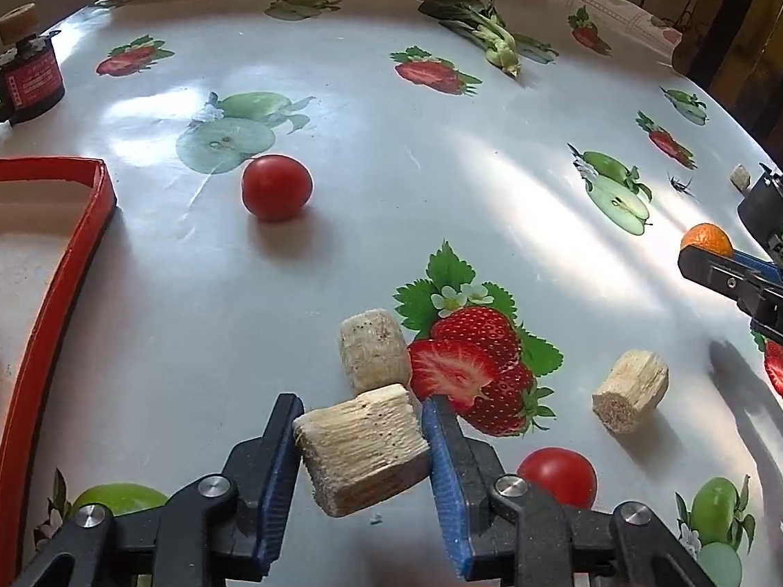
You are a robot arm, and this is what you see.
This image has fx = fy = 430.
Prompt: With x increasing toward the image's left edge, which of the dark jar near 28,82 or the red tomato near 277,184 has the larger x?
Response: The dark jar

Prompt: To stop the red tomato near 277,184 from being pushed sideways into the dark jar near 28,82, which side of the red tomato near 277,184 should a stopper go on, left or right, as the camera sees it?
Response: Left

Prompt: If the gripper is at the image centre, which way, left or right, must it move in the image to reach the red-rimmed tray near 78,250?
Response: Left

